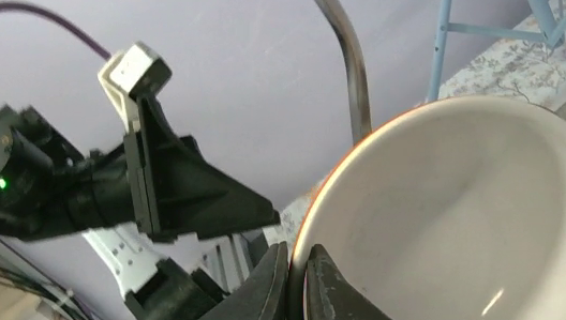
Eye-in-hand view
(1) Tell me the distance from the viewpoint to the point at [397, 104].
Solution: About 80.3 cm
(2) How far does the point at [211, 274] lie from the point of view of this shot?
Solution: About 76.6 cm
(3) Give an estimate of the distance between the point at [420, 228] and the point at [224, 116].
Solution: About 60.2 cm
(4) At what distance from the camera does the point at [420, 228] appear?
Solution: About 17.3 cm
(5) Which one is closer to the lens, the point at [224, 116] or the point at [158, 143], in this image?
Solution: The point at [158, 143]
(6) How far away from the viewer does the point at [488, 196] sit?
Solution: About 16.9 cm
(7) Estimate depth: the point at [524, 58].
Solution: About 67.0 cm
